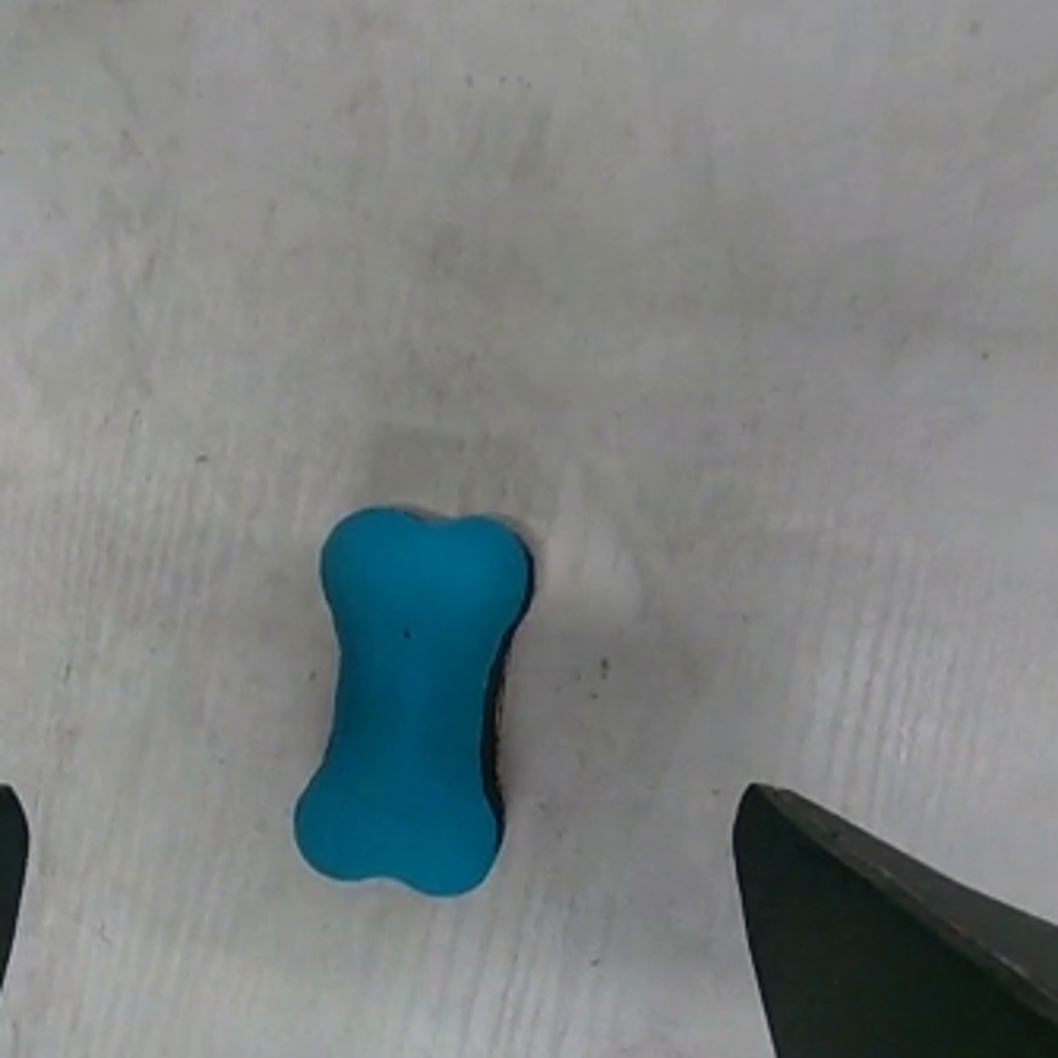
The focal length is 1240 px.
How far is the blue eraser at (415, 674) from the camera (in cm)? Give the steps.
Actual size ~ 6.8 cm
Endpoints: (396, 878), (431, 520)
Size in pixels = sqrt((431 - 396)**2 + (878 - 520)**2) = 360 px
Distance = focal length * actual size / size in pixels = 1240 * 6.8 / 360 = 23.4 cm
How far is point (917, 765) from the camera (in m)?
0.232
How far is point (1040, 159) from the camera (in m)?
0.226
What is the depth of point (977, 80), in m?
0.227
